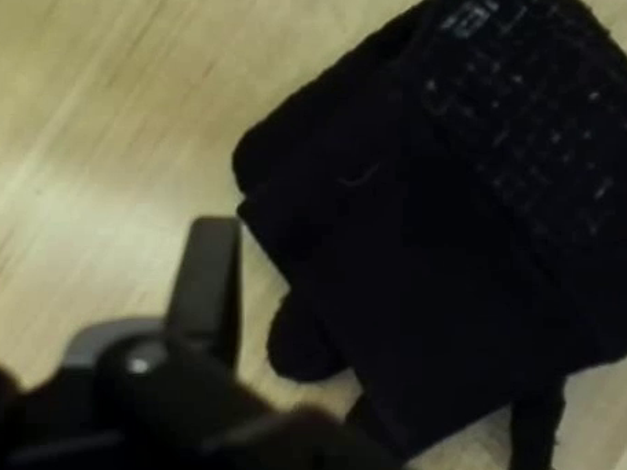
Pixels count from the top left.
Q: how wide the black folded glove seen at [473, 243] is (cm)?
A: 10.2
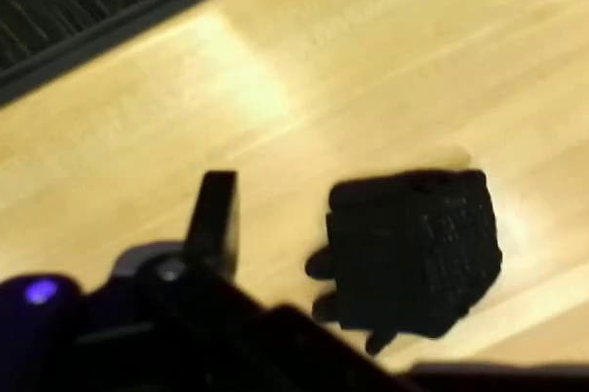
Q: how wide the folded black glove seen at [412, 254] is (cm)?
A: 11.7
